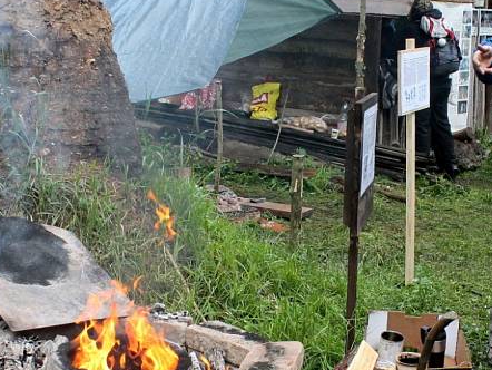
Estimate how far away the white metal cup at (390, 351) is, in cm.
392.8
